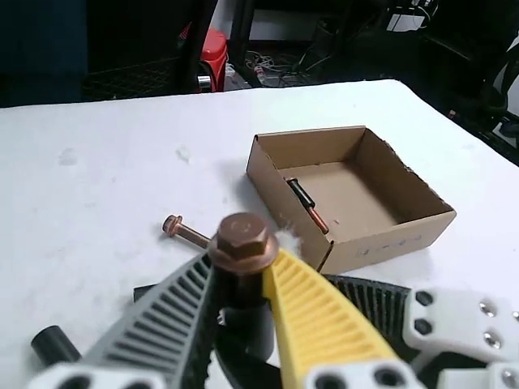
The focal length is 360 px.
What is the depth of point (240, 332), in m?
0.125
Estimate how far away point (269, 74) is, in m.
2.145
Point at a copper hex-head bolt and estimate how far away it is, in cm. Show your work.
Location: (244, 247)
Endpoints: (217, 230), (272, 261)
Span in pixels = √((272 − 217)² + (261 − 230)²) = 63 px
Real span ≈ 2.0 cm
Distance = focal length × real span ÷ span in pixels = 360 × 2.0 ÷ 63 = 11.4 cm
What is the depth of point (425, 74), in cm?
161.5
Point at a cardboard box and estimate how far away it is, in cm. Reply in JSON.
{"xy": [383, 214], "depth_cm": 39.0}
